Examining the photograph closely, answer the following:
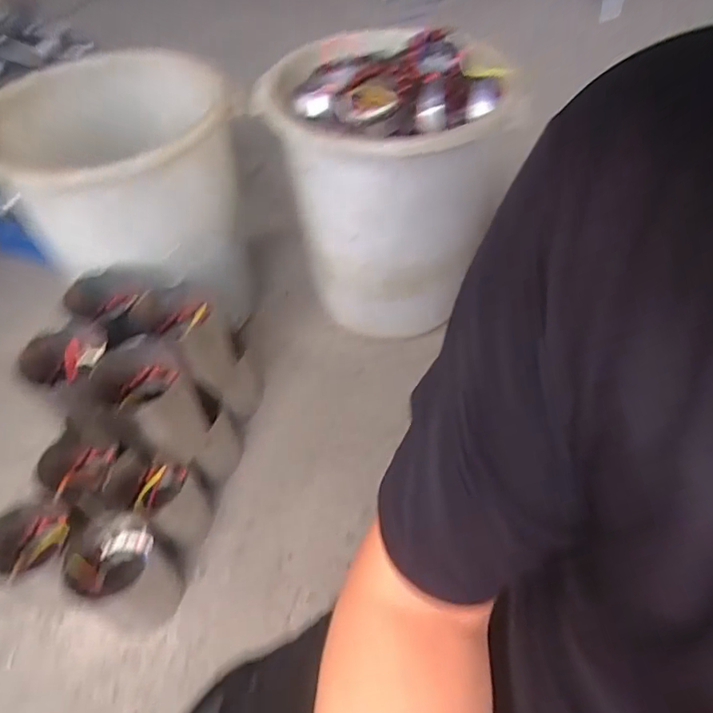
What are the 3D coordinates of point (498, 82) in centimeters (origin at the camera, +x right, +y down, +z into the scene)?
(22.2, -42.8, 87.4)

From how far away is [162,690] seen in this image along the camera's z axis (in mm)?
774

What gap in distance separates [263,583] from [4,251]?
1011 mm

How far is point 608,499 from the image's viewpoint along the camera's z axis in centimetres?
21.5

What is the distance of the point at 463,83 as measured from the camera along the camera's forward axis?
853 mm

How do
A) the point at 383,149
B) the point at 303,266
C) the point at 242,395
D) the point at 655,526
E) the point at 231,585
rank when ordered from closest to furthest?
the point at 655,526 < the point at 383,149 < the point at 231,585 < the point at 242,395 < the point at 303,266

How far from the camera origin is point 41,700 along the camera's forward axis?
792mm

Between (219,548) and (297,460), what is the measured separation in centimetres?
19.9

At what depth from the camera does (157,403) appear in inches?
29.90

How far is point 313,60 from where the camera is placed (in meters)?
0.911

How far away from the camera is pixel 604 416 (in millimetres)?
204

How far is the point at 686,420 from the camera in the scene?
187mm

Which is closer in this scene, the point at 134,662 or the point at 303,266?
the point at 134,662

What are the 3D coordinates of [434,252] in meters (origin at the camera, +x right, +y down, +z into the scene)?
(0.138, -0.184, 0.988)

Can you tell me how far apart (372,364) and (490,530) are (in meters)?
0.866

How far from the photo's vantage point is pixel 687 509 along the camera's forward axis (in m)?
0.193

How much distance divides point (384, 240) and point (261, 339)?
1.121 feet

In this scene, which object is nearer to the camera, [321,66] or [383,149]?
[383,149]

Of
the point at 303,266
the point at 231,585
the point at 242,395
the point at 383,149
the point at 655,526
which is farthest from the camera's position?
the point at 303,266

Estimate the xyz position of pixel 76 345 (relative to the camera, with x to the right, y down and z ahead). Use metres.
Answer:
(-0.409, -0.016, 0.817)

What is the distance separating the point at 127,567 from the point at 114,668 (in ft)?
0.443

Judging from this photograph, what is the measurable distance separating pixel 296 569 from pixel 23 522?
404 millimetres

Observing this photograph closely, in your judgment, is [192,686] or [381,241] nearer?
[192,686]
